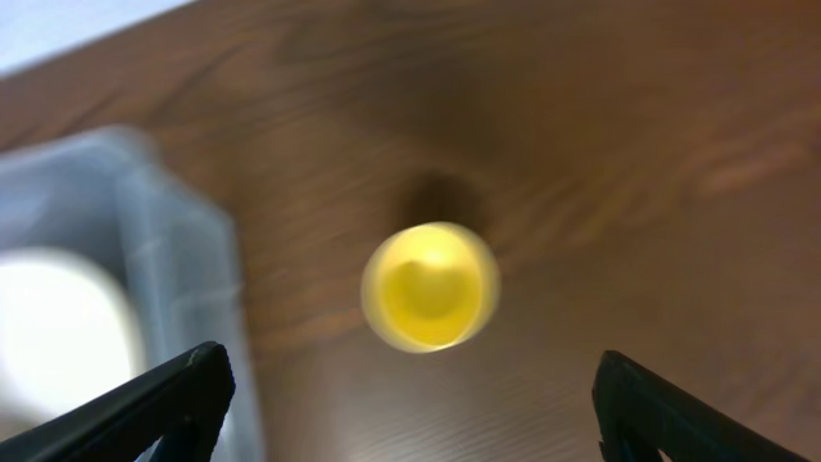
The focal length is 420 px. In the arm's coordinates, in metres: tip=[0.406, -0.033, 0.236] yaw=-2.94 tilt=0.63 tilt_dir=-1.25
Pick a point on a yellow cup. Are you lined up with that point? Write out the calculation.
Yellow cup: at (431, 271)
Spot straight below the gripper: (434, 333)
Error right in the picture ≈ -0.001 m
Error up in the picture ≈ 0.049 m
Picture right, in the arm's axes = (cos(yaw), sin(yaw)) = (cos(-2.94), sin(-2.94)) = (-0.980, -0.200)
Picture up, in the arm's axes = (-sin(yaw), cos(yaw)) = (0.200, -0.980)
Move = error right × picture right + error up × picture up = -0.001 × (-0.980, -0.200) + 0.049 × (0.200, -0.980) = (0.011, -0.048) m
Goal = tip + move = (0.406, -0.033) + (0.011, -0.048) = (0.417, -0.081) m
Length of the move = √(0.011² + (-0.048)²) = 0.049 m
Lined up (within 0.02 m)? 0.049 ≥ 0.02, so no
